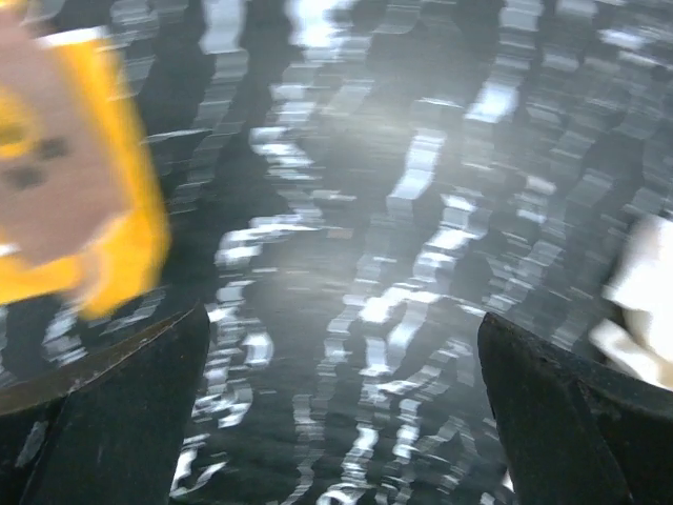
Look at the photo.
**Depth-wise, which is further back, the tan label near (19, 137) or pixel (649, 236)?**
Pixel (649, 236)

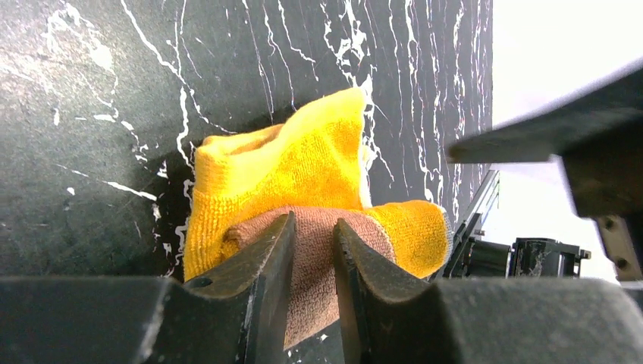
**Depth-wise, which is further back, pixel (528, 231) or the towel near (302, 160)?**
Pixel (528, 231)

